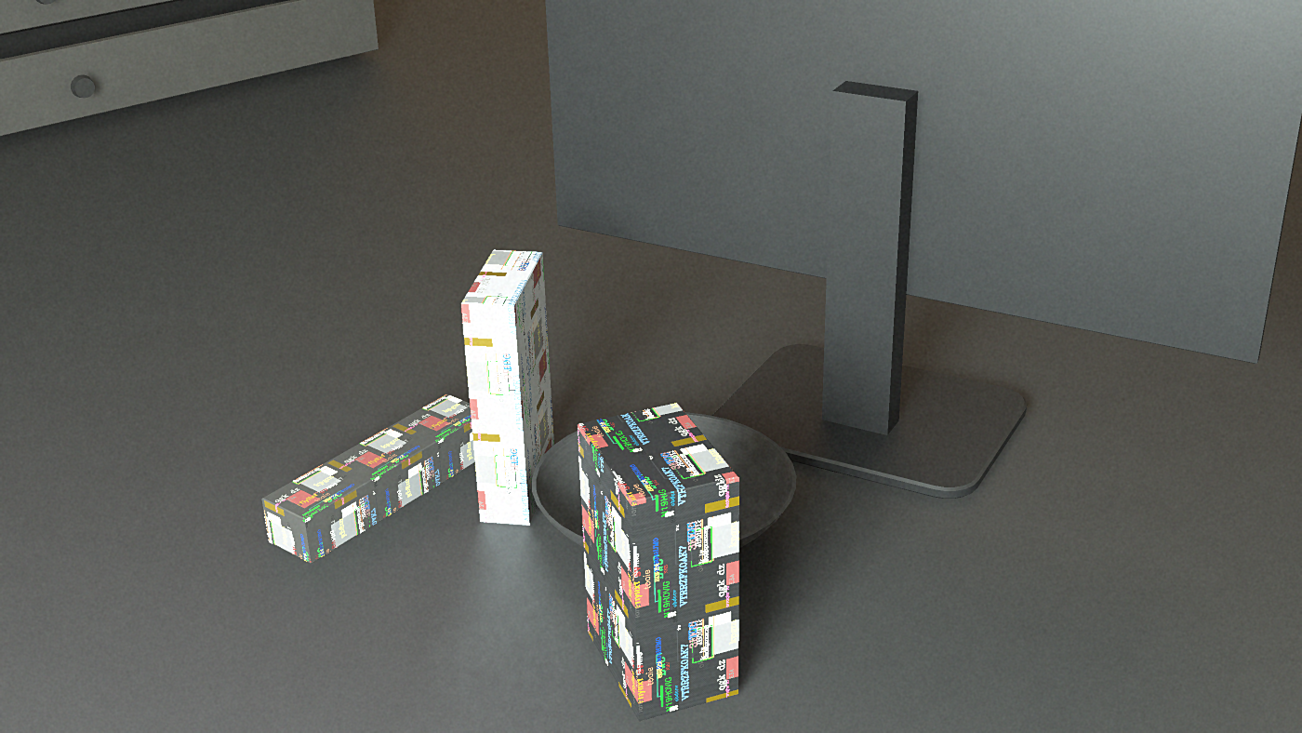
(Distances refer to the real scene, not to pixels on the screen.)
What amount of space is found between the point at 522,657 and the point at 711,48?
476mm

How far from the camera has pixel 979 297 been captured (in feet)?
3.86

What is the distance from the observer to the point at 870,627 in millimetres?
1043

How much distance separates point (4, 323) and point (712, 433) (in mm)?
701

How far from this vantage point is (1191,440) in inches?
48.81

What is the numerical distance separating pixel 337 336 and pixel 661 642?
596 millimetres

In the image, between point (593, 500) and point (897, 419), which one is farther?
point (897, 419)

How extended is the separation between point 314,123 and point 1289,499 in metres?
1.23

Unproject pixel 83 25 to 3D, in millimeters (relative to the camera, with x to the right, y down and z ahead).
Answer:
(-737, -442, 2070)

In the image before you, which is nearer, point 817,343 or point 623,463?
point 623,463

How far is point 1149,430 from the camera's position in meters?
1.25

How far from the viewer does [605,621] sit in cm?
99.5

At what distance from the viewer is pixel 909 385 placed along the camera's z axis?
1.31 metres

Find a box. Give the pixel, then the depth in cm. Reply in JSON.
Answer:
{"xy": [508, 382], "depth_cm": 110.2}

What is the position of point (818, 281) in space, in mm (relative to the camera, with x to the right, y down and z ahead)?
(159, -80, 1509)

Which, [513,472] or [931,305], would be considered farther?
[931,305]

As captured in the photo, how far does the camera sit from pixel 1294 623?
103.6cm

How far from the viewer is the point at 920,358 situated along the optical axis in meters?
1.37
